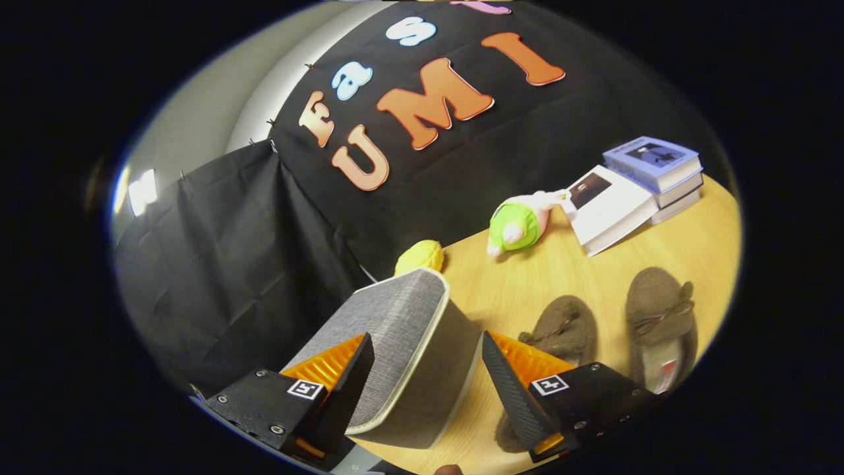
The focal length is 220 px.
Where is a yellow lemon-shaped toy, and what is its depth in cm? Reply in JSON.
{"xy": [423, 256], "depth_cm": 62.3}
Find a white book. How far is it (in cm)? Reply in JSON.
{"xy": [610, 205], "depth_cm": 28.2}
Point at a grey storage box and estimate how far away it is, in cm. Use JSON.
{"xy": [426, 337], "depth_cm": 21.8}
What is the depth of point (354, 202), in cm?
104.4
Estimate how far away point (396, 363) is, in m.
0.183
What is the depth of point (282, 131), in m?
0.976
